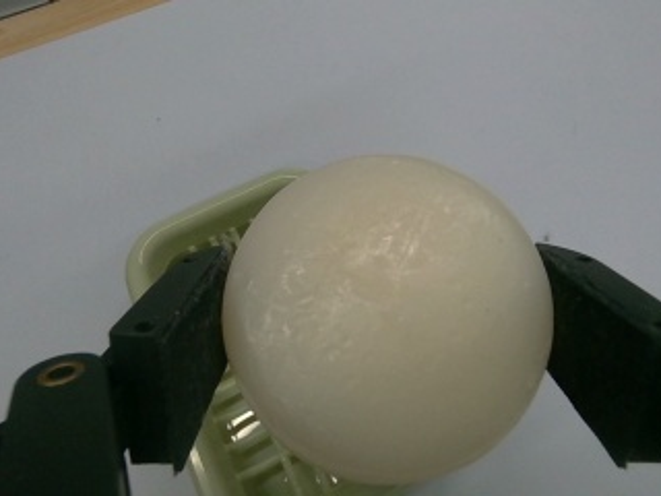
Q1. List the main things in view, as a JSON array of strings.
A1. ["cream-white ball", "pale green slatted tray", "dark gripper jaws", "white surface"]

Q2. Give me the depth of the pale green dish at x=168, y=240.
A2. 17.1 cm

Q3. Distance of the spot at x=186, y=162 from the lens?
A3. 22.3 cm

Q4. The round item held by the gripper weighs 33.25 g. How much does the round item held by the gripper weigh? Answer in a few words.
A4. 33.25 g

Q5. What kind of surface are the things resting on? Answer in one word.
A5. Table

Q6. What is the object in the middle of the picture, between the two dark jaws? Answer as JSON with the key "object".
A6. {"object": "cream-white ball"}

